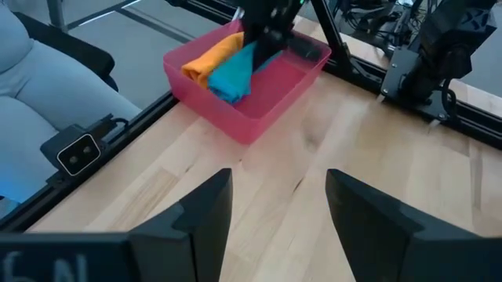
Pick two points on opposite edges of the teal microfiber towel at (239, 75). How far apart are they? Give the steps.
Physical size ≈ 5.7 cm
Edge pixels: (228, 60), (250, 89)
Size in the image = √((250 − 228)² + (89 − 60)²) = 36 px
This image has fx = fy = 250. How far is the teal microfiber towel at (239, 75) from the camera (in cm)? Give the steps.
Depth = focal length × physical size ÷ size in the image = 250 × 5.7 ÷ 36 = 39.6 cm
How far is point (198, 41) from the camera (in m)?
0.419
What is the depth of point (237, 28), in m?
0.469
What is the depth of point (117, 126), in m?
0.358
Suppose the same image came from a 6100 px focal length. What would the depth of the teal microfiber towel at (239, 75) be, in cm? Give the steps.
Depth = focal length × physical size ÷ size in the image = 6100 × 5.7 ÷ 36 = 965.8 cm
